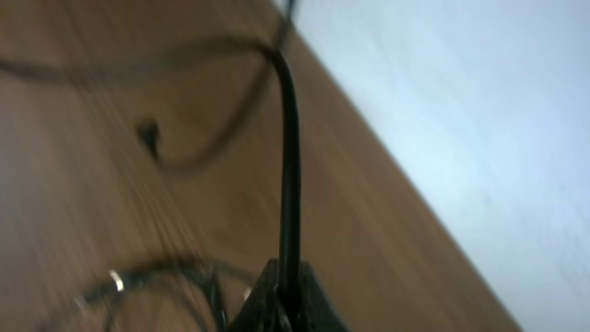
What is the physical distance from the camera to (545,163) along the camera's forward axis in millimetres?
384

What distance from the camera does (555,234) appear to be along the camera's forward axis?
403 millimetres

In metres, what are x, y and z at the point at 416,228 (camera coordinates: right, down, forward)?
(0.210, 0.106, 0.506)

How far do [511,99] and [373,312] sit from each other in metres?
0.338

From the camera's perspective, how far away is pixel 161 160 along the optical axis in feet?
1.311

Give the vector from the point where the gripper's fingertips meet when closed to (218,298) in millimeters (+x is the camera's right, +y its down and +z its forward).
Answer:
(-85, 120, 252)

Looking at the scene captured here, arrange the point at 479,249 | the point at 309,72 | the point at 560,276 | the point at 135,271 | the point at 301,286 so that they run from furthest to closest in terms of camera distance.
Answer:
1. the point at 309,72
2. the point at 479,249
3. the point at 560,276
4. the point at 135,271
5. the point at 301,286

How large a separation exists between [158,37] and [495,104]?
0.526m

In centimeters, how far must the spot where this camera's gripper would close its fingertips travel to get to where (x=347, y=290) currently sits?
35.1

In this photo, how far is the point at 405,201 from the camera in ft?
1.726

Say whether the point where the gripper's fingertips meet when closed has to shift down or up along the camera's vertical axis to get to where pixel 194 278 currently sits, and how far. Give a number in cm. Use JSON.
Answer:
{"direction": "down", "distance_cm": 9.6}

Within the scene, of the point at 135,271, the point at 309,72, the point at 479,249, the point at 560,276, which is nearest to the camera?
the point at 135,271

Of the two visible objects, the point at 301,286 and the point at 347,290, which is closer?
the point at 301,286

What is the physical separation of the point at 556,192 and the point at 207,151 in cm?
47.0

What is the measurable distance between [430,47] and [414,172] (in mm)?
214

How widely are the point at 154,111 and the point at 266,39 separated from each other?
283mm

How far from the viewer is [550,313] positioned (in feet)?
1.455

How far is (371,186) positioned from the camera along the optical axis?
51.4 cm

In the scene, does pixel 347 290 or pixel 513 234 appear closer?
pixel 347 290

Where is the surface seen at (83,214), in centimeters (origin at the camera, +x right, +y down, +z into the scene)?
(-23.7, 5.5, 33.6)

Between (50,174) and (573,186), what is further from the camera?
(573,186)

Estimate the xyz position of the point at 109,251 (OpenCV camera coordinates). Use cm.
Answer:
(-20.3, 9.5, 32.9)

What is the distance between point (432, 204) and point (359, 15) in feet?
1.178

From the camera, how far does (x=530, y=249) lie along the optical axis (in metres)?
0.434

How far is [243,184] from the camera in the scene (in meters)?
0.427

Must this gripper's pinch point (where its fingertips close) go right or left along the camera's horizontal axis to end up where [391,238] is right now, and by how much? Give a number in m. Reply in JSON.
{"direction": "right", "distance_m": 0.158}

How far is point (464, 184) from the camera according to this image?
0.478 metres
